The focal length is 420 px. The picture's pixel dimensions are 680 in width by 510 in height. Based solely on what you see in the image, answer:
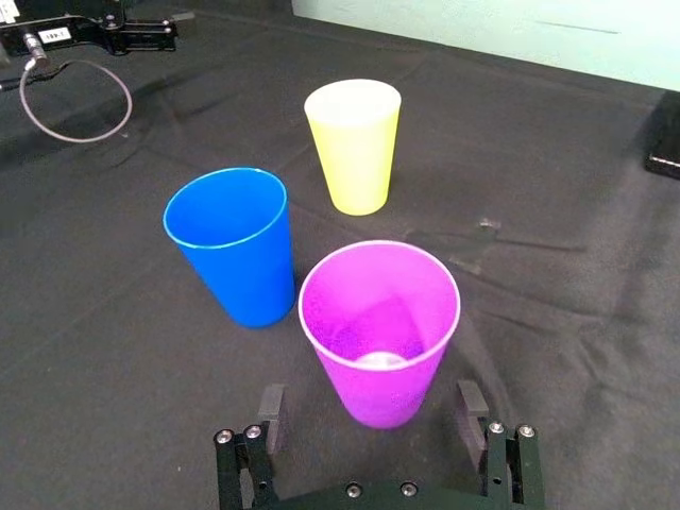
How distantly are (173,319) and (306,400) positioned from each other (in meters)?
0.11

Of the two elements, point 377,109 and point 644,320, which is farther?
point 377,109

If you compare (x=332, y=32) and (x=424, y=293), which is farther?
(x=332, y=32)

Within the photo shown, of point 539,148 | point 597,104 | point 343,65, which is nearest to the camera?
point 539,148

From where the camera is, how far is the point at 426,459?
201mm

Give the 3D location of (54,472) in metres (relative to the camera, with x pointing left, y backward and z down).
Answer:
(0.147, -0.211, 0.107)

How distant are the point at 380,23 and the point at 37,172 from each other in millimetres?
731

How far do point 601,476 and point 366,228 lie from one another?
201 mm

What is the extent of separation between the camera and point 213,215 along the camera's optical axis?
0.24 meters

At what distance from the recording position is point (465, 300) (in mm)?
261

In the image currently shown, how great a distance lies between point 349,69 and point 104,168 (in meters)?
0.29

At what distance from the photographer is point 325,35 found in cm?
58.5

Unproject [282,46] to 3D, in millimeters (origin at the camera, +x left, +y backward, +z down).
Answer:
(85, -575, -298)

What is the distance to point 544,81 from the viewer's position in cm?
44.5

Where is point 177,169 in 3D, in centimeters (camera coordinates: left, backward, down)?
(15.4, -38.7, -8.6)

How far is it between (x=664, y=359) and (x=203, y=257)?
0.25 meters

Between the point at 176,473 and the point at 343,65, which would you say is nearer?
the point at 176,473

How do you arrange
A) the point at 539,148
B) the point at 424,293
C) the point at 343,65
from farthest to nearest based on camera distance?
the point at 343,65, the point at 539,148, the point at 424,293

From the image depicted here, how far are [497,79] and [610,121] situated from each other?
5.02 inches

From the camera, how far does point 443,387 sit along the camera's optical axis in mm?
225

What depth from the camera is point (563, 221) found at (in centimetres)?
30.2

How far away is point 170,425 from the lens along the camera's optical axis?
22.2 cm

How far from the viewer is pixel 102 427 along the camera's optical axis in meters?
0.22
